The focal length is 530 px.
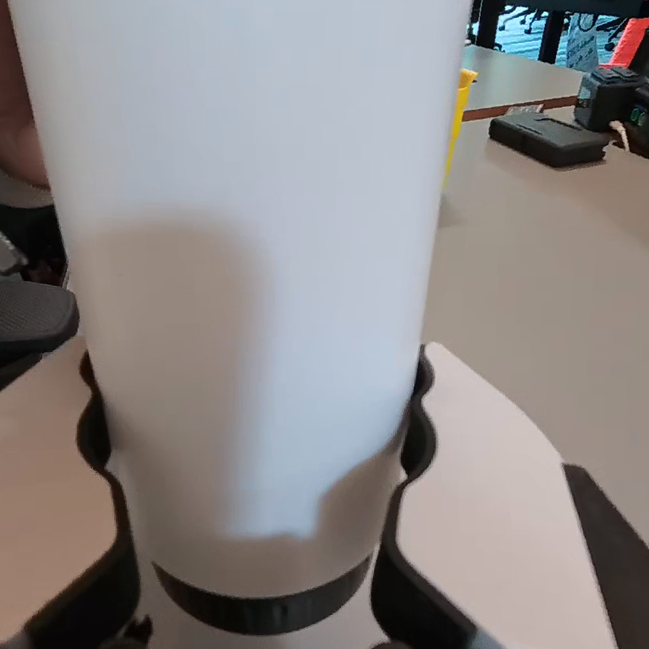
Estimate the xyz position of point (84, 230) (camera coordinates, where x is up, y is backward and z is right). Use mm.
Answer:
(15, -81, -39)

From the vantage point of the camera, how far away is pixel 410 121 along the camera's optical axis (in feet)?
0.26

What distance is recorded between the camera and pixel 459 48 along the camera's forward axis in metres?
0.08

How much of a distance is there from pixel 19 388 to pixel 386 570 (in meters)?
0.08

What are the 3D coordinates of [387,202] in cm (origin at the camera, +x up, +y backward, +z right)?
(1.8, -8.2, 0.9)

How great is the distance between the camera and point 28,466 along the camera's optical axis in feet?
0.26

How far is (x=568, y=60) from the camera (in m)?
3.40

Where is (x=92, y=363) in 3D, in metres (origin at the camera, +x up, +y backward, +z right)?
(-0.008, -0.100, -0.047)

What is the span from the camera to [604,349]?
338 millimetres

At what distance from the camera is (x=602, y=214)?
495mm

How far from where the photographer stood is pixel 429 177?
0.09m

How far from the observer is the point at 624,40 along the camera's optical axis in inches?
114.70

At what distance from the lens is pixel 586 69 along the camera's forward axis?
10.825 ft
